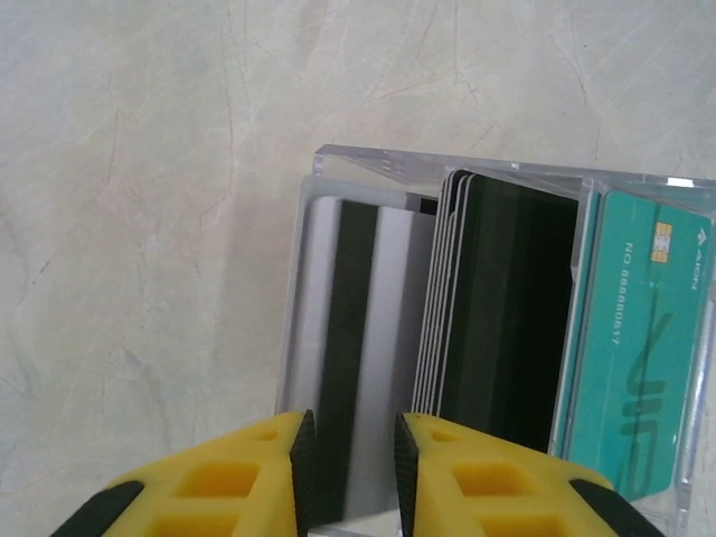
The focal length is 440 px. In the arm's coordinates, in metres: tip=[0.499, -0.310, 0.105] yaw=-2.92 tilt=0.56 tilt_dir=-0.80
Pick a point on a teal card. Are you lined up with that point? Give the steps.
Teal card: pixel (652, 256)
Spot straight below the gripper: (380, 408)
Offset right in the image ≈ 0.069 m
Offset up in the image ≈ 0.039 m
Image right, in the arm's axes = (cos(yaw), sin(yaw)) = (cos(-2.92), sin(-2.92)) = (-0.976, -0.220)
Image up, in the arm's axes = (-sin(yaw), cos(yaw)) = (0.220, -0.976)
Move = offset right × image right + offset up × image up = 0.069 × (-0.976, -0.220) + 0.039 × (0.220, -0.976) = (-0.059, -0.053) m
Goal = tip + move = (0.499, -0.310) + (-0.059, -0.053) = (0.440, -0.363) m
Distance to move = √((-0.059)² + (-0.053)²) = 0.079 m
Lined up (within 0.02 m)? 0.079 ≥ 0.02, so no
